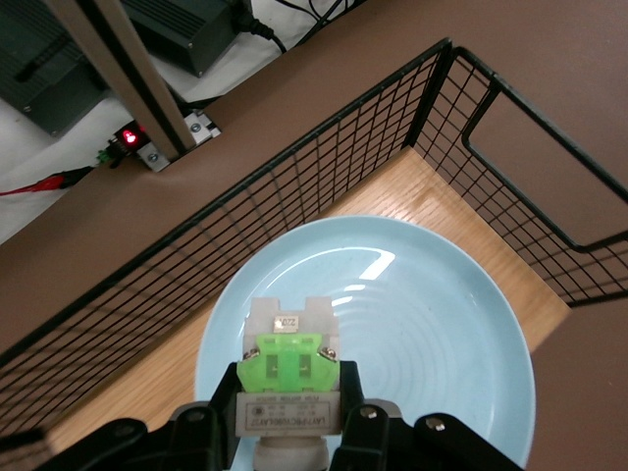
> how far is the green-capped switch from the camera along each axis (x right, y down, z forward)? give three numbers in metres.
(-0.011, 0.046, 0.141)
